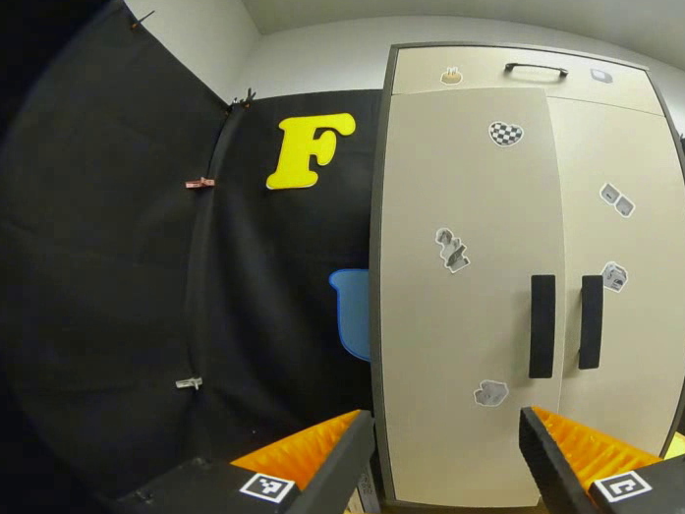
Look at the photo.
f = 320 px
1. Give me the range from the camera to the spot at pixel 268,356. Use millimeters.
around 877 mm
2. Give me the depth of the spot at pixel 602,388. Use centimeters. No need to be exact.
around 28 cm
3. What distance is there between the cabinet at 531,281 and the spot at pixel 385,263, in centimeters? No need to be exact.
around 19 cm
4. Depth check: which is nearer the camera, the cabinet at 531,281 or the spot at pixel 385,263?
the cabinet at 531,281
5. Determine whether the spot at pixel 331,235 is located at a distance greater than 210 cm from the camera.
no
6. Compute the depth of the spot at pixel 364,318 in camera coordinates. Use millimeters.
around 877 mm
